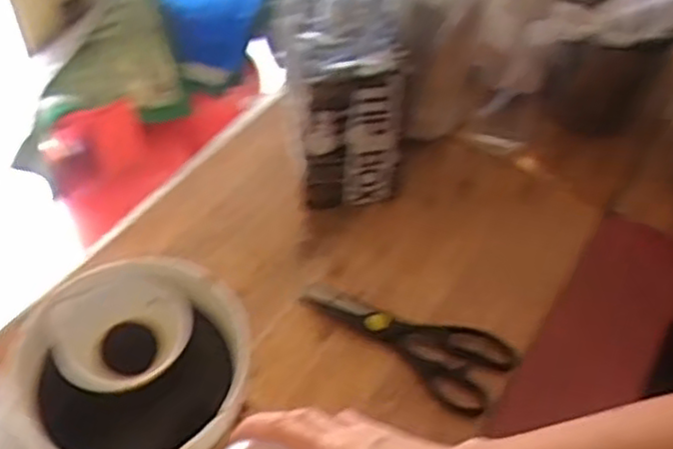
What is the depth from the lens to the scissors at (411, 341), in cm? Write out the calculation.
Edge pixels: (310, 286), (488, 408)
True size across the view ≈ 19.8 cm
Size in the image = sqrt((488 - 310)^2 + (408 - 286)^2) = 216 px
Focal length ≈ 730 px
Depth = focal length * true size / size in the image = 730 * 19.8 / 216 = 66.9 cm
